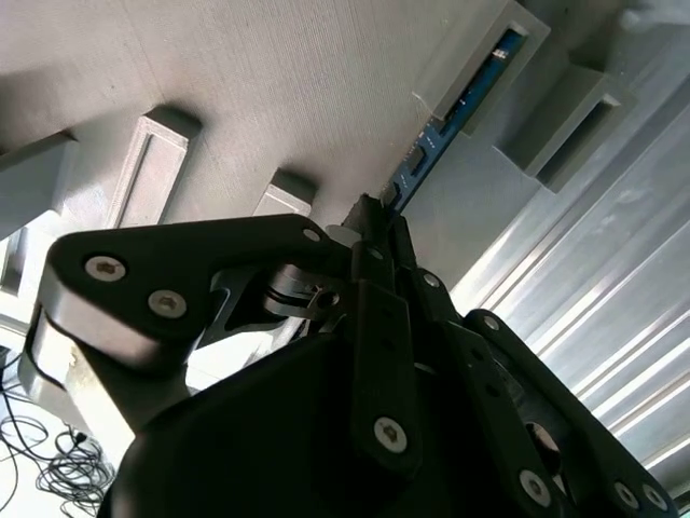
<question>Is the camera more than 30 cm away from the grey fixture block at column 464, row 49?</question>
<answer>no</answer>
<question>If I'm looking through this camera, how far away is the spot at column 290, row 108? I need it in centimeters.</question>
<answer>14.9</answer>
<question>How far is it from the spot at column 245, row 26 over to the grey fixture block at column 464, row 49? I need it in centimeters.</question>
<answer>6.9</answer>
